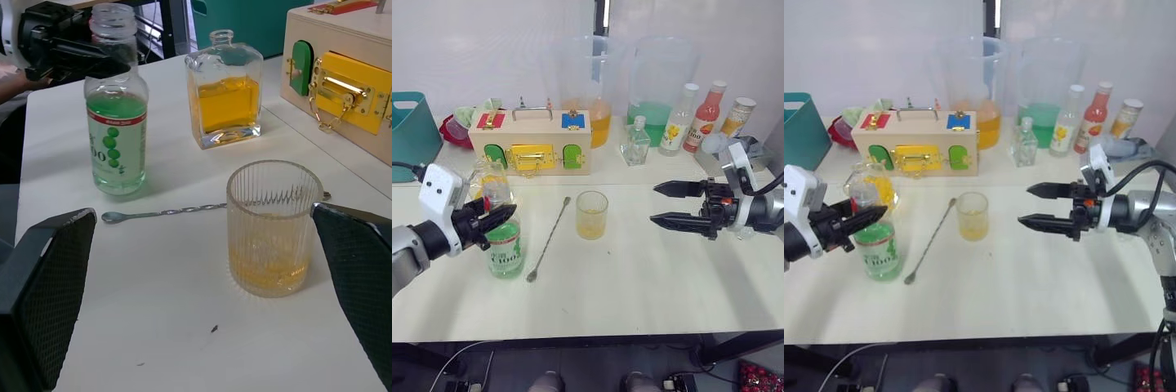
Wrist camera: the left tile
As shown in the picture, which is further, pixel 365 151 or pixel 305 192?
pixel 365 151

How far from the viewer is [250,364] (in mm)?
230

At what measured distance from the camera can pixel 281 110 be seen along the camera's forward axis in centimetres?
51.8

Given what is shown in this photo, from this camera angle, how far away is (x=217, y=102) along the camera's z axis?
16.50 inches

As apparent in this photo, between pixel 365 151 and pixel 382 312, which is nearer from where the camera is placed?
pixel 382 312

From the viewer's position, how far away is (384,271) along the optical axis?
0.236ft

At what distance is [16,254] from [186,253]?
253 millimetres

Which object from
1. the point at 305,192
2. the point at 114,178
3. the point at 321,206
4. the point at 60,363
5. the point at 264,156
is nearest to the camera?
the point at 60,363

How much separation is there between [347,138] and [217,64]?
7.71 inches

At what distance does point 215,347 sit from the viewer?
242 millimetres

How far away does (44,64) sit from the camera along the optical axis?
0.953 feet

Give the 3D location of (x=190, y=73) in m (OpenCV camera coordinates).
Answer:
(-0.008, -0.160, 0.415)

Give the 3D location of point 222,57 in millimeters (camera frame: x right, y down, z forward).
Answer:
(32, -171, 395)

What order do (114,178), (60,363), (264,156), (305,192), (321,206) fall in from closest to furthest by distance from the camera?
(60,363) < (321,206) < (305,192) < (114,178) < (264,156)

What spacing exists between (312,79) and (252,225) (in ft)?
1.029

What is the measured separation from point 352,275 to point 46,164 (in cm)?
45.5

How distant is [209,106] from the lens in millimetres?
421

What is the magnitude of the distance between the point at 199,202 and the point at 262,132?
0.175 meters

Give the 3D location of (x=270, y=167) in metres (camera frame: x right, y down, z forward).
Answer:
(0.061, -0.023, 0.268)

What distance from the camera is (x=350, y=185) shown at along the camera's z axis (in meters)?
0.368

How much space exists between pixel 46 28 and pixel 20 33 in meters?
0.030

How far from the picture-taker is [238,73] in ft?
1.324
